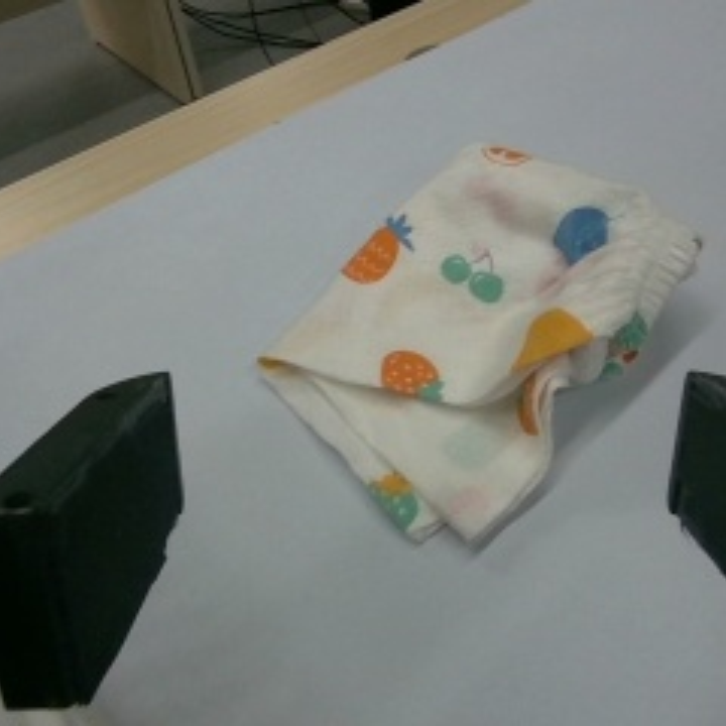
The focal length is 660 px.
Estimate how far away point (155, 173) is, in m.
0.424
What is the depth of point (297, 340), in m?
0.285
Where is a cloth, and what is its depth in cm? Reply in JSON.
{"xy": [482, 337], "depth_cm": 27.6}
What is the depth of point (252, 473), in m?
0.256
